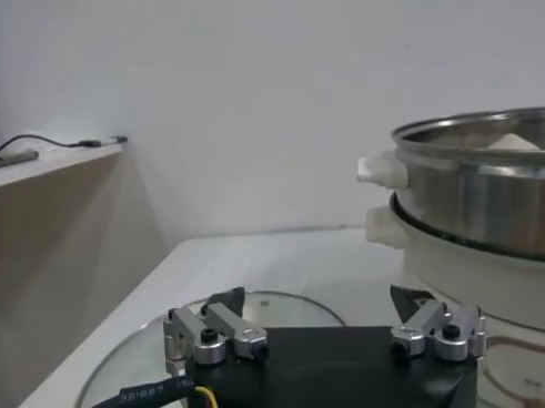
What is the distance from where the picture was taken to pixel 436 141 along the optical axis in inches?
16.62

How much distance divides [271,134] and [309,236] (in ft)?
0.68

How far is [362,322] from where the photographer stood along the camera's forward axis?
1.406 feet

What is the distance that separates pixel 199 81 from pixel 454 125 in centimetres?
45.6

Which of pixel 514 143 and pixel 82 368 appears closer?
pixel 514 143

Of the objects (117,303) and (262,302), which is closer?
(262,302)

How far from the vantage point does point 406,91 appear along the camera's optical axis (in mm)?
628

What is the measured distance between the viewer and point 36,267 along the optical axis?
85.5cm

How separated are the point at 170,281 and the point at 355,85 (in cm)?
45.8

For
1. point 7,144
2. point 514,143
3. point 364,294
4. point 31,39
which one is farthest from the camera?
point 31,39

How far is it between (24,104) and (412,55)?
2.426ft

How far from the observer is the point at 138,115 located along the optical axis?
2.359 feet

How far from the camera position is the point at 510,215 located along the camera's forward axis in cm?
22.9

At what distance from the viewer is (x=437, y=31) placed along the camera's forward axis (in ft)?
1.93

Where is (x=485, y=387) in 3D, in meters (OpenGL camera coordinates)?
(0.172, -0.148, -0.278)

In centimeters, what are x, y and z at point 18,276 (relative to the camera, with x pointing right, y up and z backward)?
(-57.8, -16.6, -87.0)

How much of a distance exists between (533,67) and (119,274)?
0.91 m

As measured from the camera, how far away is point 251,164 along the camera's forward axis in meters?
0.71

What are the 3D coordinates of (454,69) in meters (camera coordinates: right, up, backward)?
(0.313, 0.232, -0.604)

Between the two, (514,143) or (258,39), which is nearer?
(514,143)

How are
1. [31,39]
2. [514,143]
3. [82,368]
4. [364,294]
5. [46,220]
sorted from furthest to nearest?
[46,220], [31,39], [364,294], [82,368], [514,143]

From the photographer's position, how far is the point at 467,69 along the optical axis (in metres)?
0.60

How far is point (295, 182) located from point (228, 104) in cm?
19.2
